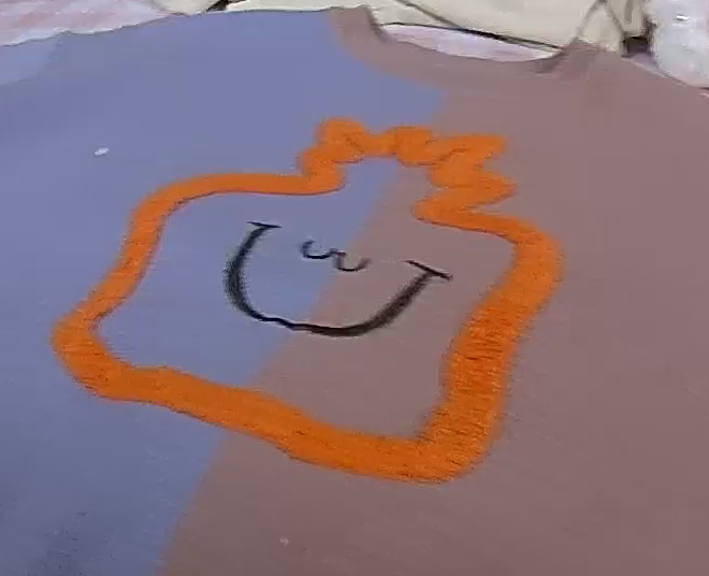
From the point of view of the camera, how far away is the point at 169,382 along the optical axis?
220 mm

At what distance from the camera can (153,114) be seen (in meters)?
0.349

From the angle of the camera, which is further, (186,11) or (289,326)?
(186,11)

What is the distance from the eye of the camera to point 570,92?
0.371m

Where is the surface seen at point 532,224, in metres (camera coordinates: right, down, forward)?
(0.063, -0.024, 0.285)

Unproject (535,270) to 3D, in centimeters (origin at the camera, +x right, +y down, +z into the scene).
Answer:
(5.9, -0.7, 26.3)

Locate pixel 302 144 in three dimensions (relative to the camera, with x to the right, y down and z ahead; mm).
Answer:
(-21, -59, 326)

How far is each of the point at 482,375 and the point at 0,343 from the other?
0.482ft

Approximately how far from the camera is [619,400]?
0.713 ft

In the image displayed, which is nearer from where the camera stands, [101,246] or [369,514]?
[369,514]

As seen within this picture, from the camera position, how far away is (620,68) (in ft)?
1.240

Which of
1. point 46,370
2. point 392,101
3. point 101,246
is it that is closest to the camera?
point 46,370

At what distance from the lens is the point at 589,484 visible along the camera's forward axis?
7.63 inches

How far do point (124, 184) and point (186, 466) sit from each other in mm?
145

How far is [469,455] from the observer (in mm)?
200

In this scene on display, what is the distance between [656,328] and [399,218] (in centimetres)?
9.7

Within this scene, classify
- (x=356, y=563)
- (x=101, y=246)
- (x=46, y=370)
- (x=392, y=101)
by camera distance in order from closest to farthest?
(x=356, y=563) < (x=46, y=370) < (x=101, y=246) < (x=392, y=101)

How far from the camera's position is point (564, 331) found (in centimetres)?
23.9

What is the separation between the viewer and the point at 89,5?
51.6 centimetres

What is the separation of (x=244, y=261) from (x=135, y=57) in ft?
0.620

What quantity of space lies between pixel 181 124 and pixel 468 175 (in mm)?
125

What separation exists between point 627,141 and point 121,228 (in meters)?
0.214
